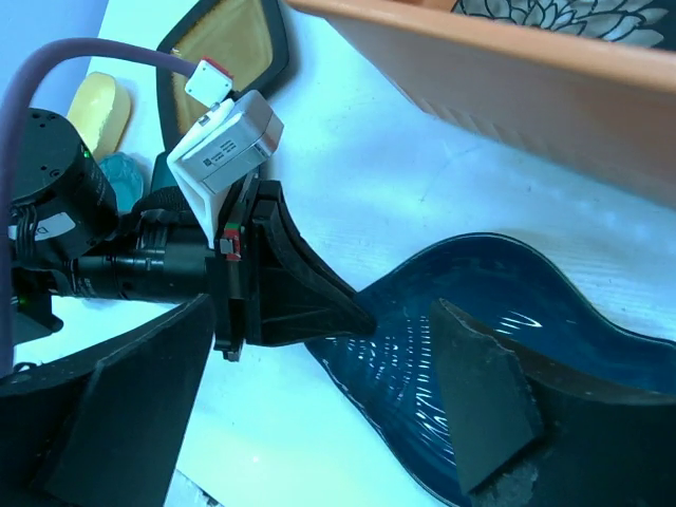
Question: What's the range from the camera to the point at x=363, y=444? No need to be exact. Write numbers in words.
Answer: three hundred four millimetres

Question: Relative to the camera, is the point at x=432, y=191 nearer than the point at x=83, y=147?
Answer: no

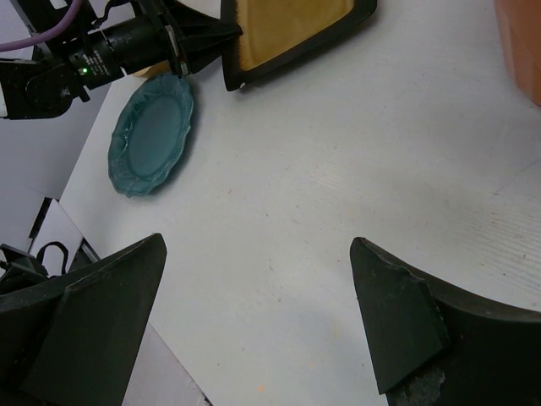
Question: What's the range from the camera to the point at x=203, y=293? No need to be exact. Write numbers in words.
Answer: three hundred eighty-three millimetres

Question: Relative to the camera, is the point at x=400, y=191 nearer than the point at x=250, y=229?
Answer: yes

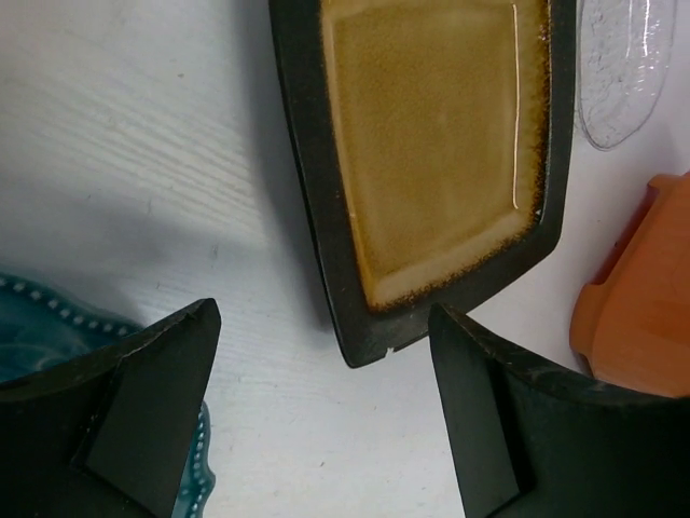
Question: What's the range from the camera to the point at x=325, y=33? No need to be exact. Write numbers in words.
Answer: one hundred sixty-nine millimetres

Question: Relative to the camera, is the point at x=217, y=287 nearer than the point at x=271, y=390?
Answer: yes

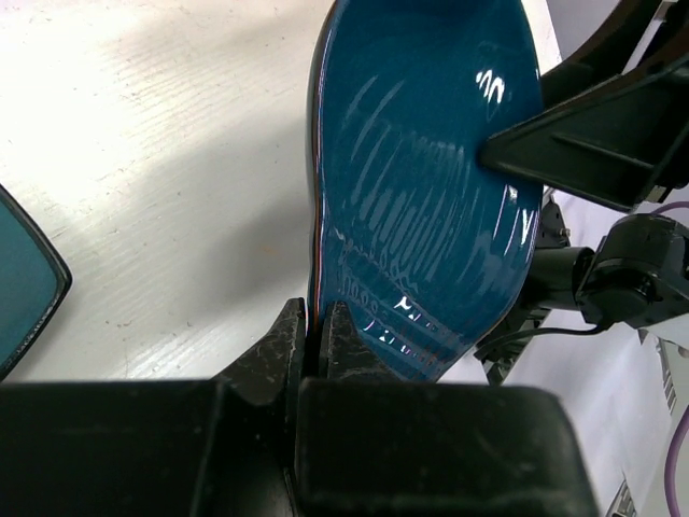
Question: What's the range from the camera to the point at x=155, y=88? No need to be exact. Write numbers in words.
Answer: two hundred twenty-one millimetres

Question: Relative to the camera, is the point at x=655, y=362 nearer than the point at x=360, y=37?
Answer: no

